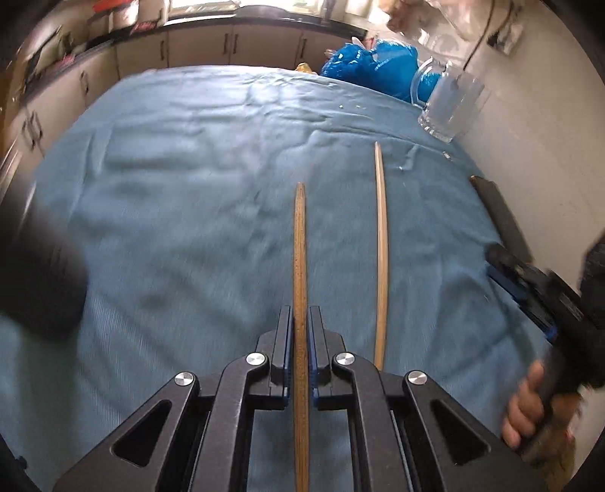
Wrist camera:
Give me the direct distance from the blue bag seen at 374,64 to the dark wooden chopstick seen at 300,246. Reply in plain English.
Approximately 64.5 cm.
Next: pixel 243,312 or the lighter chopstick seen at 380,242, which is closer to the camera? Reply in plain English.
pixel 243,312
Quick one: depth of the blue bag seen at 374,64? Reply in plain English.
About 46.7 cm.
